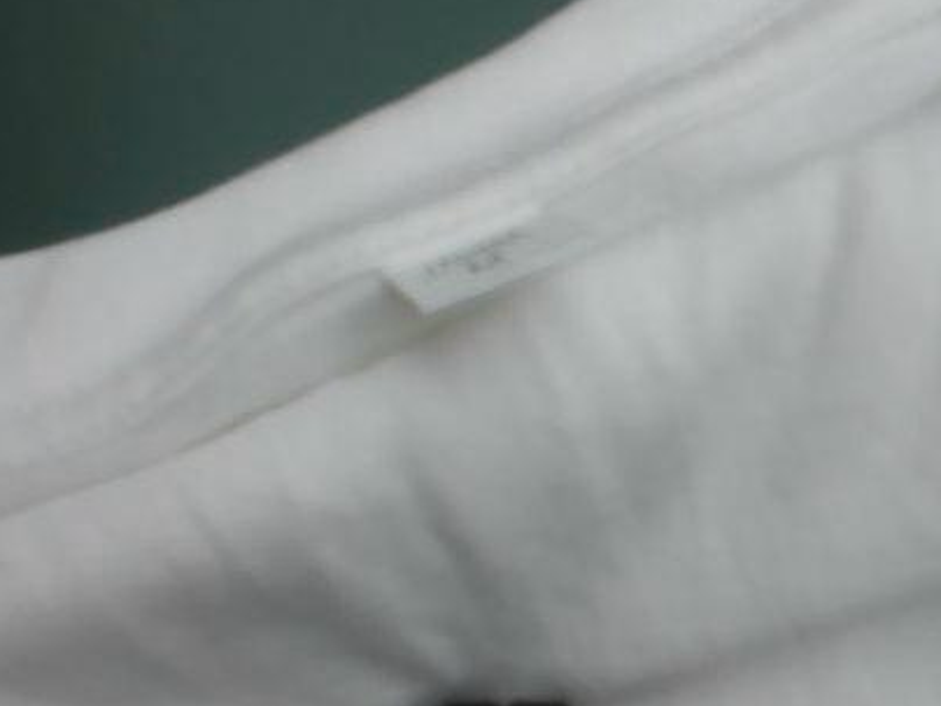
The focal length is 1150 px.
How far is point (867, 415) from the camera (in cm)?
12.5
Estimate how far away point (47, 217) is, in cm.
12.1
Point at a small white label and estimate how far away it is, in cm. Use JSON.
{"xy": [469, 264], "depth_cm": 11.8}
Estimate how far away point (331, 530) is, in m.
0.111
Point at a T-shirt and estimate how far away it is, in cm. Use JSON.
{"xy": [748, 373], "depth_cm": 12.3}
